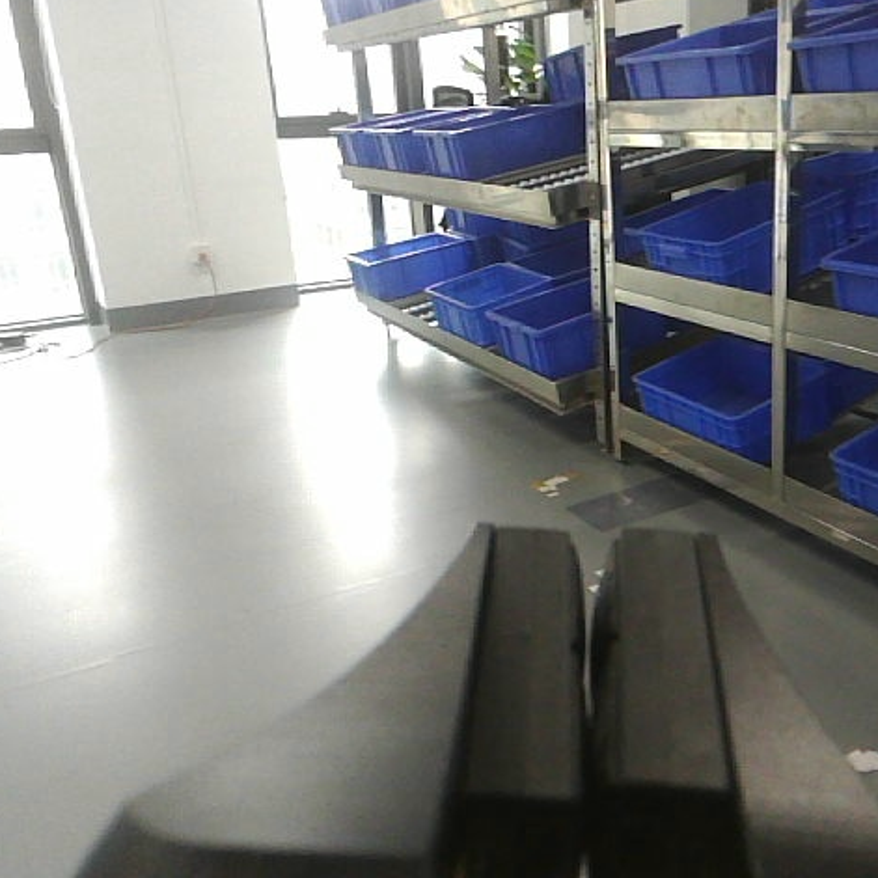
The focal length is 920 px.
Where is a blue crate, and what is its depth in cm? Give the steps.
Pixel: (463, 301)
Edge pixels: (438, 323), (551, 284)
Size in pixels = √((551 − 438)² + (323 − 284)²) = 120 px
True size ≈ 39.8 cm
Distance = focal length × true size ÷ size in pixels = 920 × 39.8 ÷ 120 = 305.1 cm
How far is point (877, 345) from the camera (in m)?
1.69
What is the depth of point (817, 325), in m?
1.79
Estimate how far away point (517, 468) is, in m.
2.52
